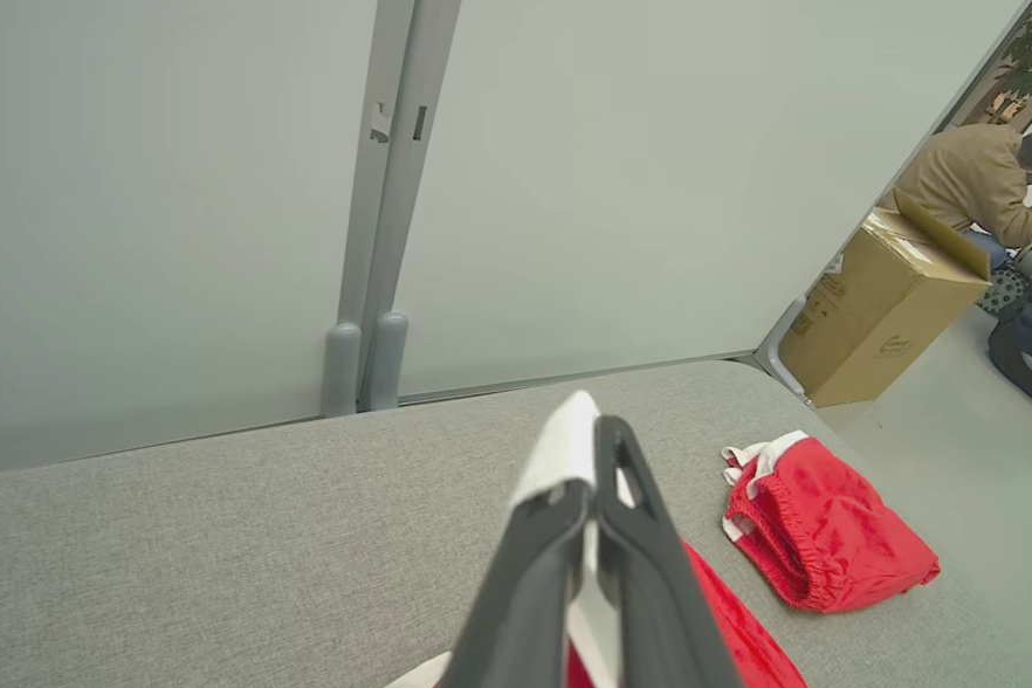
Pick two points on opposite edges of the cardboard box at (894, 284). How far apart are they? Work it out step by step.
True size: about 50.3 cm
Endpoints: (798, 378), (951, 230)
Size in the image = sqrt((951 - 798)^2 + (378 - 230)^2) = 213 px
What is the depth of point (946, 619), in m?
0.481
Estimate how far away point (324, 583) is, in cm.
32.0
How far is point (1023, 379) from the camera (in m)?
2.000
